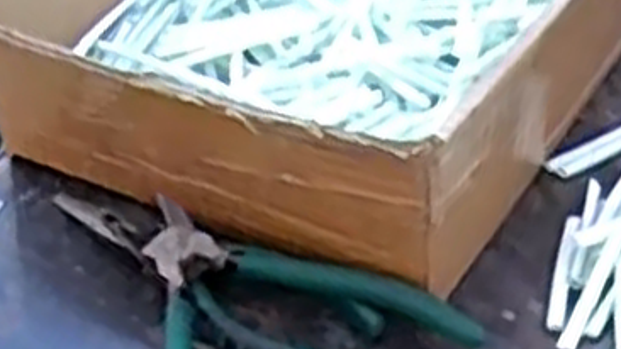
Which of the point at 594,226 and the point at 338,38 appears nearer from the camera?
the point at 594,226

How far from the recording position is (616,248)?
19.16 inches

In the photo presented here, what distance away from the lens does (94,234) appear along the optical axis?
20.55 inches

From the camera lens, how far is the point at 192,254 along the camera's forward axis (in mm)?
479

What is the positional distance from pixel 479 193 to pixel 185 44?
0.176 metres

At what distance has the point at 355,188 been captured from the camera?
0.441 meters

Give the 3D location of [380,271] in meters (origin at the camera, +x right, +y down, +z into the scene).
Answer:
(0.027, 0.038, 0.466)

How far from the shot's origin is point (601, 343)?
1.512ft

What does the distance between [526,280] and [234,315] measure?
12.0cm

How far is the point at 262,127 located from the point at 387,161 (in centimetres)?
5.1

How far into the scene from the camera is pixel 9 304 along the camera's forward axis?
498mm

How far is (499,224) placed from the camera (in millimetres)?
517

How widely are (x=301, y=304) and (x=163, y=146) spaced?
0.284ft

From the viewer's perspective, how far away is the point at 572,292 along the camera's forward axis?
1.569ft

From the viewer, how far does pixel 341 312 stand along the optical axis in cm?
48.7

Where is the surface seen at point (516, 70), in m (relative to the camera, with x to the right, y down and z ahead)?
(0.080, -0.041, 0.461)

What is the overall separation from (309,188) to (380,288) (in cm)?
4.7

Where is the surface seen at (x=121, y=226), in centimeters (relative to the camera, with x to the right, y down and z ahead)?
(-8.0, 2.2, 50.4)

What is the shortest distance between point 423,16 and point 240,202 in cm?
14.6
